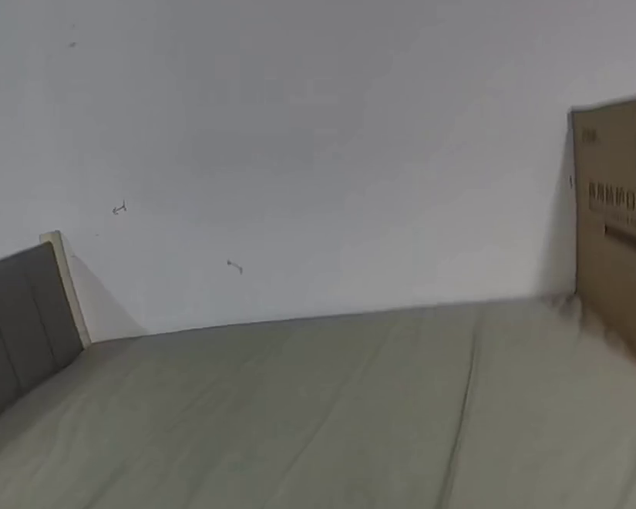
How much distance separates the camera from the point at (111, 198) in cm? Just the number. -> 122.2
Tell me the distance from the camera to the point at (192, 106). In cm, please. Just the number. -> 113.1
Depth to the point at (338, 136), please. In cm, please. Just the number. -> 108.8
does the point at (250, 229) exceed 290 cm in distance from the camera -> nope
